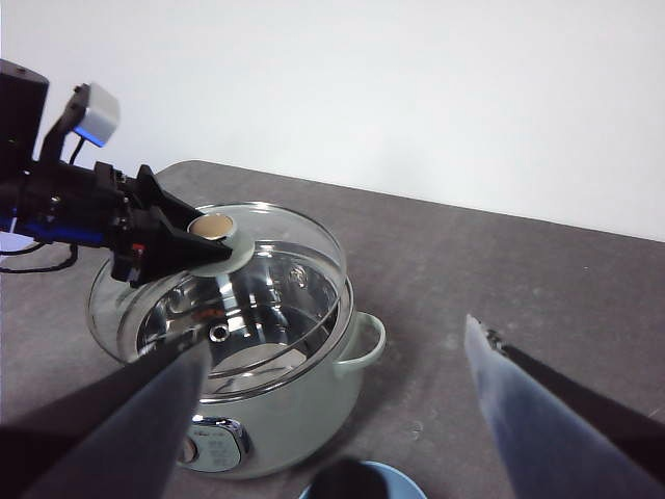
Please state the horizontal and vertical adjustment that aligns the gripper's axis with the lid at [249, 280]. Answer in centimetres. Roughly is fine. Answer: 11 cm left, then 16 cm down
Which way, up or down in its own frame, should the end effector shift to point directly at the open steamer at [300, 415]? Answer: down
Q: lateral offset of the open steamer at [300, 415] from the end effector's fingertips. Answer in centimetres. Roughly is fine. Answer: 3 cm left
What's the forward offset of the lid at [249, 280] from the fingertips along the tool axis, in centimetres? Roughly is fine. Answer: ~38 cm
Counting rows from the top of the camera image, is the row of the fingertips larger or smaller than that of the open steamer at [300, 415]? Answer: smaller
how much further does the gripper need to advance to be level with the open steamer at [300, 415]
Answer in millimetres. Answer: ~219 mm
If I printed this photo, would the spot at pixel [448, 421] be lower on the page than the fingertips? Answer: yes
